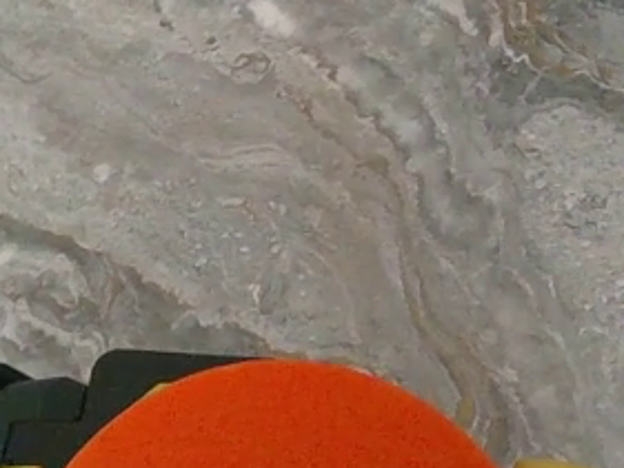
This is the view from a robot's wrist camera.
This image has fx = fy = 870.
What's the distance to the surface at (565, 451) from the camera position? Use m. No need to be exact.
roughly 0.29 m
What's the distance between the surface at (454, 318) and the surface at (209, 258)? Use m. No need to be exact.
roughly 0.12 m
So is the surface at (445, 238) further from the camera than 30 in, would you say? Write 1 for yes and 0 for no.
0
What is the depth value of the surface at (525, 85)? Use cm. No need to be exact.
roughly 33 cm
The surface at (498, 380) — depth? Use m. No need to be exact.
roughly 0.31 m
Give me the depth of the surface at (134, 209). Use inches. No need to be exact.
roughly 16 in
